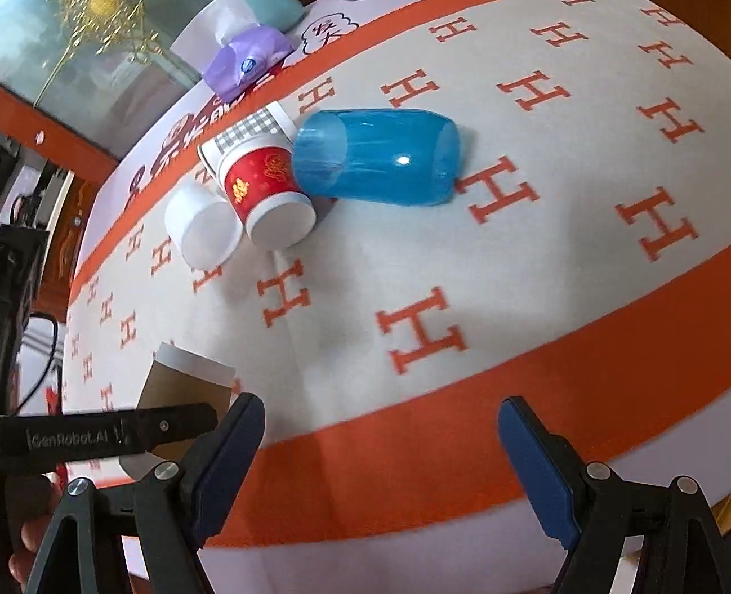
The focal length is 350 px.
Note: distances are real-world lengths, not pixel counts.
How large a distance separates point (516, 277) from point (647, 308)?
8.9 cm

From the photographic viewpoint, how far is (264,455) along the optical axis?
0.792 ft

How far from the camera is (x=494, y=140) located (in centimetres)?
23.8

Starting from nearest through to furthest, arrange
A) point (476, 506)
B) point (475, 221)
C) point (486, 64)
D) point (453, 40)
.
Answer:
1. point (476, 506)
2. point (475, 221)
3. point (486, 64)
4. point (453, 40)

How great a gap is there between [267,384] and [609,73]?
41.0 centimetres

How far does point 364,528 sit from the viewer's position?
19.1 cm

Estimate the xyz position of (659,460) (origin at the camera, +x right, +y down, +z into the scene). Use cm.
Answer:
(16.7, 9.2, 12.6)

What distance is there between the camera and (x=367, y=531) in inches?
7.47

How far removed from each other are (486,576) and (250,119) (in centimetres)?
41.4

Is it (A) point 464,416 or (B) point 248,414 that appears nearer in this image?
(B) point 248,414

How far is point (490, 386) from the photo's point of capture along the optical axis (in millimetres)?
188

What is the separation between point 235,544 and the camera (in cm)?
22.8

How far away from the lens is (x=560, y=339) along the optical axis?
0.584 feet

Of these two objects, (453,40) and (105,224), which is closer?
(453,40)

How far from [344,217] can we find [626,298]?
0.706 ft

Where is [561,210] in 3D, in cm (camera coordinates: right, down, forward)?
(13.0, -5.9, 19.9)

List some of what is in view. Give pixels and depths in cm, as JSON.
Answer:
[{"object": "purple tissue pack", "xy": [247, 59], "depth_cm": 42.2}, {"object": "red cup", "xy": [267, 182], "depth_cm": 24.8}, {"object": "blue tumbler", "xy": [377, 156], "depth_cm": 21.3}, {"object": "brown-sleeved cup", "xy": [185, 386], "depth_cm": 19.4}, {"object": "grey checked cup", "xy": [247, 128], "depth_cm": 28.8}, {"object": "white cup", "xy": [201, 223], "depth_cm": 28.8}]

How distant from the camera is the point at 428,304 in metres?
0.222
